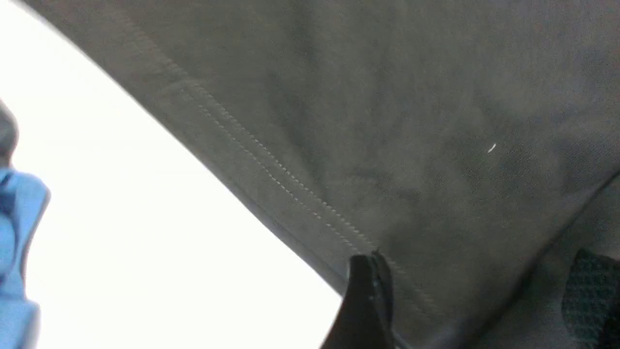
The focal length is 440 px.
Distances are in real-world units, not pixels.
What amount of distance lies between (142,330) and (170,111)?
4.82 inches

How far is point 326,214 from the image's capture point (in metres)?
0.184

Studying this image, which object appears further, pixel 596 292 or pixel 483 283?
pixel 483 283

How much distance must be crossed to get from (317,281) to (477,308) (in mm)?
67

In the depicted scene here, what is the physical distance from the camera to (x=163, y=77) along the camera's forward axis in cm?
18.7

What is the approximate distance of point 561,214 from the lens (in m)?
0.158

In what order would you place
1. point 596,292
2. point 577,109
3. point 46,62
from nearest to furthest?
point 596,292 → point 577,109 → point 46,62

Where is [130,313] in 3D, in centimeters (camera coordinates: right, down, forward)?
(-9.7, 7.1, 23.4)

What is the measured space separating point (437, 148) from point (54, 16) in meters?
0.173

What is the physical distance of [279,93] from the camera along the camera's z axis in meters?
0.174

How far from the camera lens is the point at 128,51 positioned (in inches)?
7.38

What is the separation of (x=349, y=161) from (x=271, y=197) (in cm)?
3.9

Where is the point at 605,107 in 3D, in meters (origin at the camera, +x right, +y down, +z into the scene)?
(0.096, -0.024, 0.144)

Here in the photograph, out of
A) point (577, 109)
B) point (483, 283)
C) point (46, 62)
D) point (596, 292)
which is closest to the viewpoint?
point (596, 292)

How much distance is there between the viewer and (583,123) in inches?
5.80

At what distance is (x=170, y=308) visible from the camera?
0.739 ft

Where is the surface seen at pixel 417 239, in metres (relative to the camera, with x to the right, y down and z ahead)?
(0.043, 0.024, 0.177)

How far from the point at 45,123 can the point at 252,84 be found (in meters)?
0.112

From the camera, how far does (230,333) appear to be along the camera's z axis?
22.0cm

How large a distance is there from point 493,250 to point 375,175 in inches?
2.11

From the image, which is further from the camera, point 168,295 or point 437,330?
point 168,295

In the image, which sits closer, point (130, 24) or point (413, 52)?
point (413, 52)

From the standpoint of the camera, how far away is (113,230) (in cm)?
22.1
